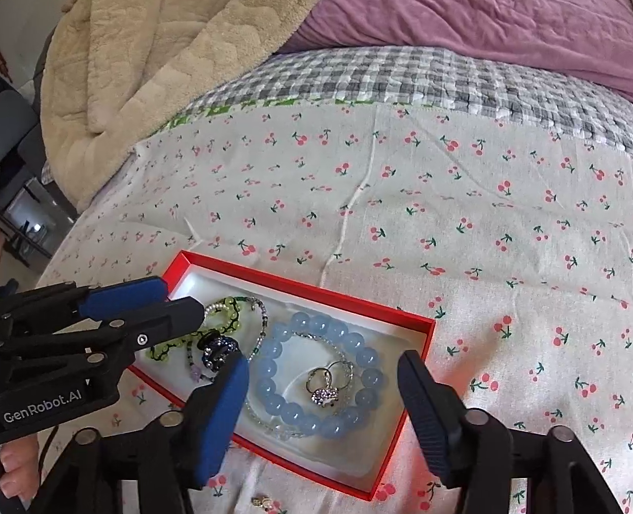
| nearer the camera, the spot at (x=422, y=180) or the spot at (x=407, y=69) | the spot at (x=422, y=180) |
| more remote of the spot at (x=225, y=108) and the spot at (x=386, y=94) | the spot at (x=225, y=108) |
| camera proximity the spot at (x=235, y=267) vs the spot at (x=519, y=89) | the spot at (x=235, y=267) |
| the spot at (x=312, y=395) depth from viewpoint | 15.1 cm |
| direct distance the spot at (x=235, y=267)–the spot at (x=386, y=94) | 25.3 cm |
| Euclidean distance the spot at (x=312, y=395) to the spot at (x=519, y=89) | 38.6 cm |
